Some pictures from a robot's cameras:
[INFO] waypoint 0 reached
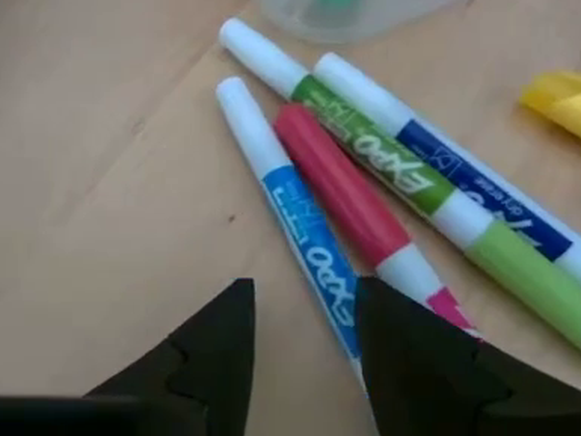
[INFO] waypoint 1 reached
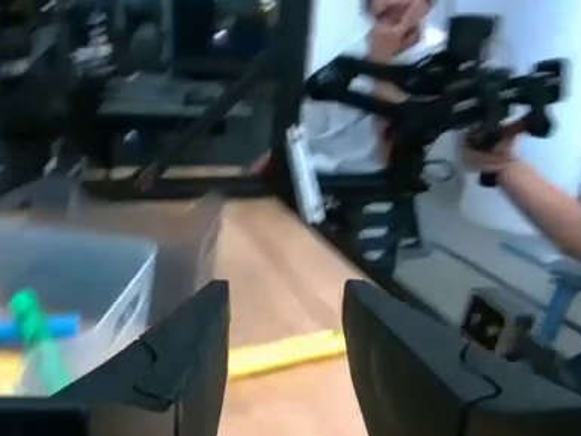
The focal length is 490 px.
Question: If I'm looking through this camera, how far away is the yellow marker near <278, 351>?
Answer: About 39.2 cm

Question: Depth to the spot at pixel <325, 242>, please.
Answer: About 63.4 cm

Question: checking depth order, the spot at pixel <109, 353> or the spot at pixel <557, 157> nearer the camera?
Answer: The spot at pixel <109, 353>

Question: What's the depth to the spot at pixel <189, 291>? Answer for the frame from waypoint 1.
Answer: About 40.4 cm

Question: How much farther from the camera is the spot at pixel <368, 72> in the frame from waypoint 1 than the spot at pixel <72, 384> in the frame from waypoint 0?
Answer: 80.0 cm

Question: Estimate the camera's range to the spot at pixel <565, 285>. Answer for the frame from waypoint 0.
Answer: About 12.1 cm

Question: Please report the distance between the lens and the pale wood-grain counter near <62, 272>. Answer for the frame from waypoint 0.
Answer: About 11.9 cm

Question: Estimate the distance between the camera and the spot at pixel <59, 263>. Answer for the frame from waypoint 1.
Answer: About 38.0 cm

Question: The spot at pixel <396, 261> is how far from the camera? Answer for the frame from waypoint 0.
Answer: About 12.0 cm

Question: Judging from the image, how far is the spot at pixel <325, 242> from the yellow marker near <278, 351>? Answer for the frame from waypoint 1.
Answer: About 25.9 cm

